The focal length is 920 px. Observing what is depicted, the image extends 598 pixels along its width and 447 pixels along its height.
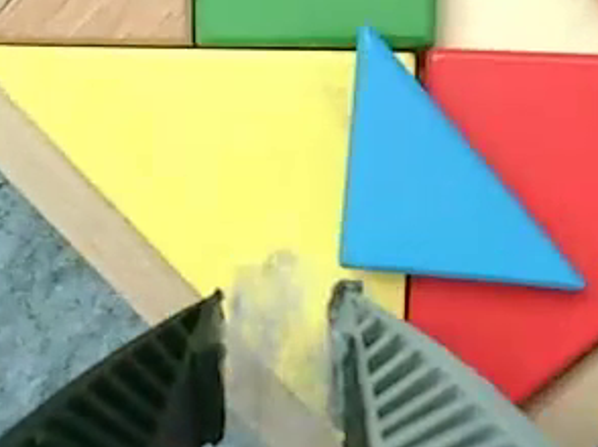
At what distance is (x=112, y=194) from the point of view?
142 millimetres

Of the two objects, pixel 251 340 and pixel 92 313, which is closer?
pixel 251 340

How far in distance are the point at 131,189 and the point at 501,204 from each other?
0.06 meters

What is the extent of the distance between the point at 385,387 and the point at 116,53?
65 mm

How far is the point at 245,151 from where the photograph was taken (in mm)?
138

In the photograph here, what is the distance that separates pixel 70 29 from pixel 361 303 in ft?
0.20

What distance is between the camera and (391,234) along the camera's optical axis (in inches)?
5.27

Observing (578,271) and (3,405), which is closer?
(578,271)

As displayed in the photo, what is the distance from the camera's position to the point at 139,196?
0.14 metres

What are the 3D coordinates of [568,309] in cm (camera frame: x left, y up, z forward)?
(-3.9, -1.3, 13.7)

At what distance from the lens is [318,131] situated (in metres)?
0.14

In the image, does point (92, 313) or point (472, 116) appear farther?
point (92, 313)

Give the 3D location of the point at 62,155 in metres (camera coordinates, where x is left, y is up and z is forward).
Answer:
(0.037, 0.011, 0.142)

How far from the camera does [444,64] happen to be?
0.435 ft

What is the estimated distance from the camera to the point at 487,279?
0.441 feet

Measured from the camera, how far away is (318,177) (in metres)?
0.14

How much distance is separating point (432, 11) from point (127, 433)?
0.237 feet
